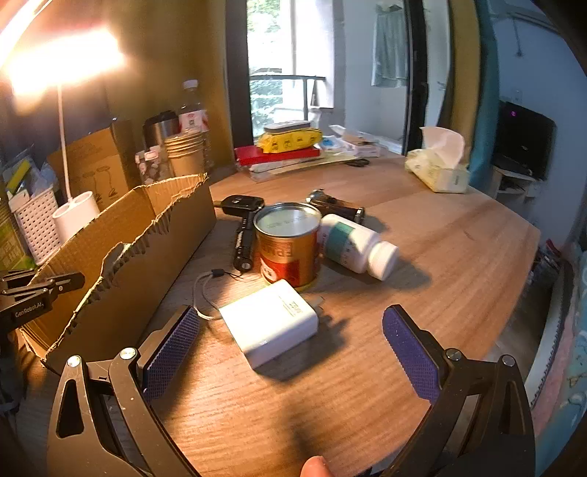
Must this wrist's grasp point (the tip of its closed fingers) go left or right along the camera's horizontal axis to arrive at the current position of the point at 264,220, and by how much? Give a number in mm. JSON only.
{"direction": "left", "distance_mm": 22}

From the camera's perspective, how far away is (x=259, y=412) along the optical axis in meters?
0.112

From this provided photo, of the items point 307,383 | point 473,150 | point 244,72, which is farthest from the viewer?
point 473,150

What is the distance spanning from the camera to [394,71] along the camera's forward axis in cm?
127.0

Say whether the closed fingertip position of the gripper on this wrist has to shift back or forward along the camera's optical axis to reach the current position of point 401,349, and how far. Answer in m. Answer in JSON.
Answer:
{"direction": "back", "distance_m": 0.045}

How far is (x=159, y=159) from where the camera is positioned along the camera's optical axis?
0.335m

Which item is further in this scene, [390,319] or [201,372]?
[201,372]

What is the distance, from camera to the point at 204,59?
34.4 cm

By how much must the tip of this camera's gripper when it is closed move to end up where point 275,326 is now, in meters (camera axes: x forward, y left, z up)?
(0.010, 0.010, -0.019)

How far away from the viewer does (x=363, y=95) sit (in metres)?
1.986

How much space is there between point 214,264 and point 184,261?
33mm

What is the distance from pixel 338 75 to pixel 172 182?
7.494 feet

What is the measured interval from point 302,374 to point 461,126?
1.113m

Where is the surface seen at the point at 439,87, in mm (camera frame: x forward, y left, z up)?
(1212, -1208, 1225)

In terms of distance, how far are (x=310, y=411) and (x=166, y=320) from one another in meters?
0.141

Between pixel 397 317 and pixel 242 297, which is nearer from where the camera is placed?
pixel 397 317

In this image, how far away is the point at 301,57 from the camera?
193.3 centimetres

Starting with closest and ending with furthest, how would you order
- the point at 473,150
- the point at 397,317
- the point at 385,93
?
the point at 397,317
the point at 473,150
the point at 385,93

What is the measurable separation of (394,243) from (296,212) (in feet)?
0.435

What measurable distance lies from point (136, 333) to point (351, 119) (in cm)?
254.2

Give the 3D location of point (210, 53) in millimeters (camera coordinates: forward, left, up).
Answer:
(336, 169, 395)

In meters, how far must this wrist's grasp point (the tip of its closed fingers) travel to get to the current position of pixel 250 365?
0.054

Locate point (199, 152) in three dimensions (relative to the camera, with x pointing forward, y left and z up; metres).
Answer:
(0.374, 0.167, 0.161)

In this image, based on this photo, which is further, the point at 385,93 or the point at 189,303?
the point at 385,93

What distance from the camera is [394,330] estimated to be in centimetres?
9.4

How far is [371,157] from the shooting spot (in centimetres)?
52.3

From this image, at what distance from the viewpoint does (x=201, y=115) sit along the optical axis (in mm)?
381
